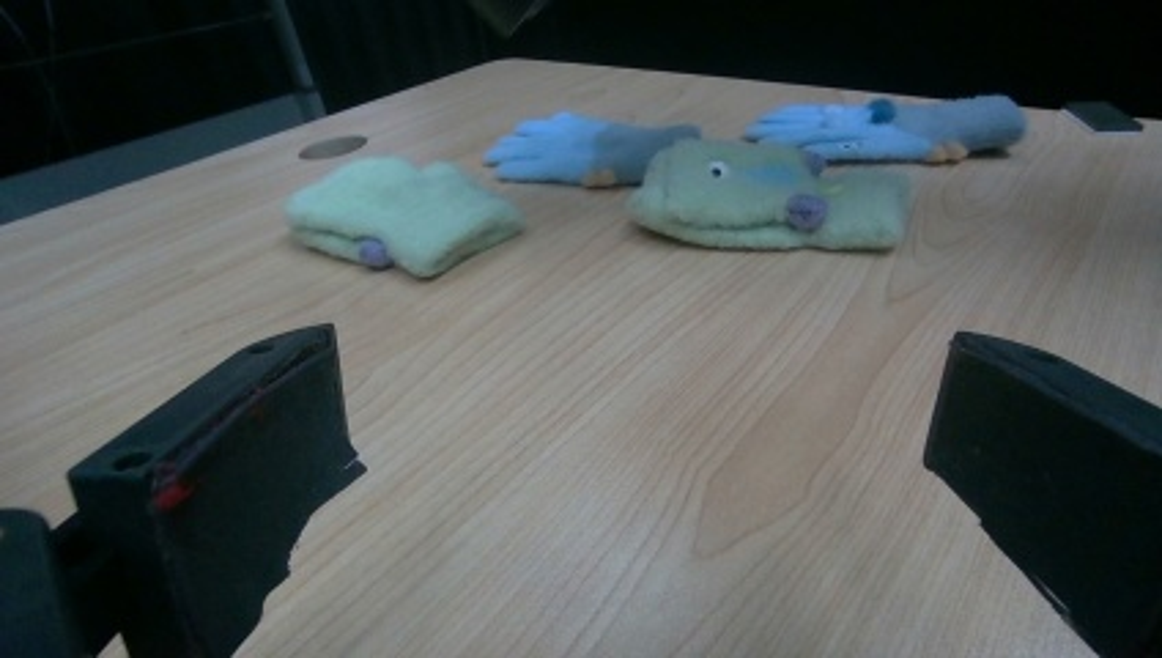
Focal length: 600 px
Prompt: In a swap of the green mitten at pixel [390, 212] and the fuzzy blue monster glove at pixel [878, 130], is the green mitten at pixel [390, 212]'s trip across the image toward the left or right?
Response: right

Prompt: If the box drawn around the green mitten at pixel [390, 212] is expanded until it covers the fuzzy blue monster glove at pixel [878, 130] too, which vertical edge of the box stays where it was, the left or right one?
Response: left

